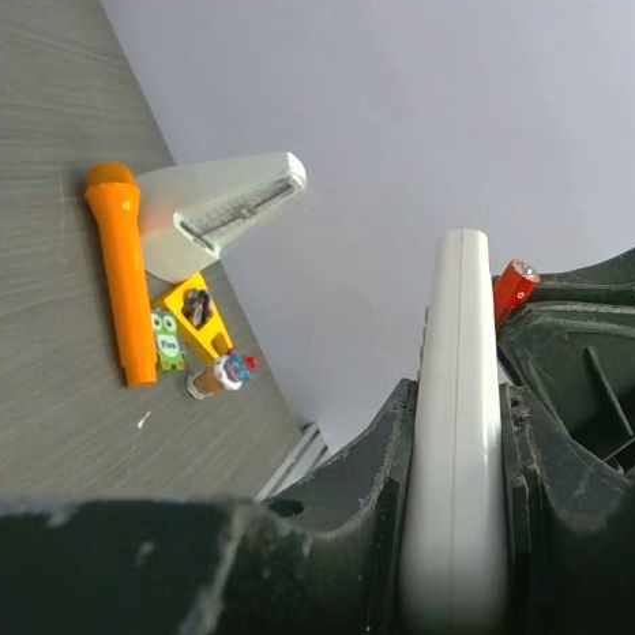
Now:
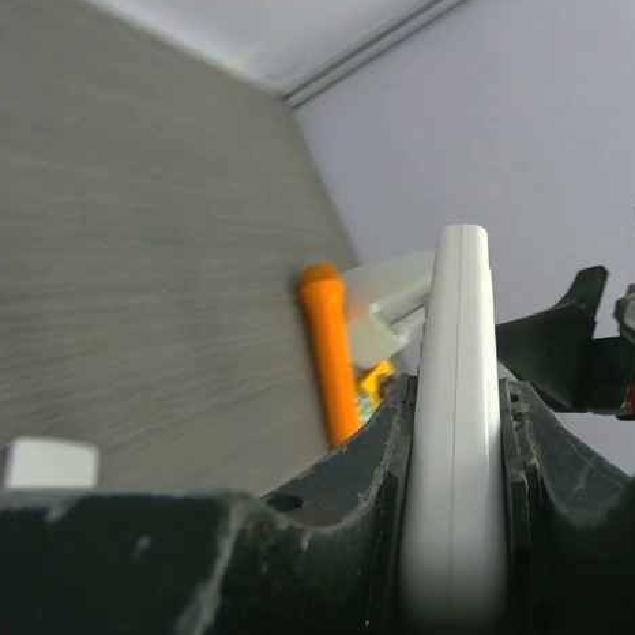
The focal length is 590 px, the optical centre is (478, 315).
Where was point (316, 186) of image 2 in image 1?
[117, 65]
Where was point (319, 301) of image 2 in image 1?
[108, 207]
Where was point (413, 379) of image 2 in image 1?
on the gripper
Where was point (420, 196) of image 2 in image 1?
[246, 92]
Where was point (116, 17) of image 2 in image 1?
out of view
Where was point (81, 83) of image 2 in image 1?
out of view
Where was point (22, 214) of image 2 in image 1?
out of view
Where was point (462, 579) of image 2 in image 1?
moved
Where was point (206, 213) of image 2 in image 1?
out of view
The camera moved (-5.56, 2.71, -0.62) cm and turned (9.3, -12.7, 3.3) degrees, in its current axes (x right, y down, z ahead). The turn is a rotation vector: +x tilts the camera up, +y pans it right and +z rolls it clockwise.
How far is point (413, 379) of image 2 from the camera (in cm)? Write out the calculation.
Same point in image 1: it moves with the camera, so can't triangulate
Depth by eye ≈ 13.8 cm
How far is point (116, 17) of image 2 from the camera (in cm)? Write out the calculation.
Same point in image 1: out of view, so can't triangulate
Depth by eye ≈ 60.4 cm
